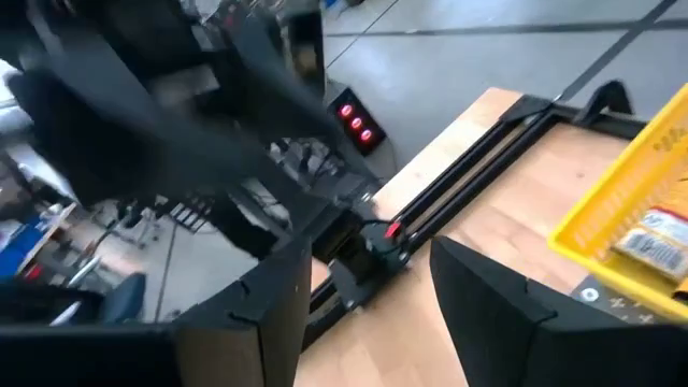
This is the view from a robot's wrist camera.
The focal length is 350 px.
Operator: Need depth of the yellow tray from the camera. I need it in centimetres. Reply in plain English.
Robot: Its depth is about 21.8 centimetres.
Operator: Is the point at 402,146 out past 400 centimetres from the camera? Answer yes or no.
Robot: no
